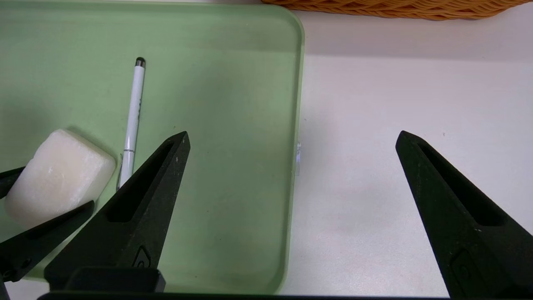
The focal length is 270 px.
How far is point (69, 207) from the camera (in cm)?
22.2
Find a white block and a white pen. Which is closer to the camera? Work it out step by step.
White block: at (63, 178), depth ≈ 22.4 cm
White pen: at (126, 166), depth ≈ 24.9 cm
Comparison: 22.4 < 24.9
Closer: white block
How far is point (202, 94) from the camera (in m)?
0.263
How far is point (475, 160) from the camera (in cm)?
24.1
